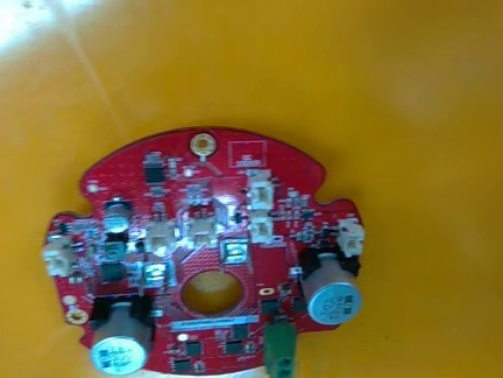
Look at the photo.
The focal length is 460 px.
<question>Measured side to side, is the circuit board @ (210, 253) larger than 5.3 cm?</question>
<answer>Yes</answer>
<question>From this vantage point, how far off is the circuit board @ (210, 253)?</question>
<answer>13.4 cm</answer>
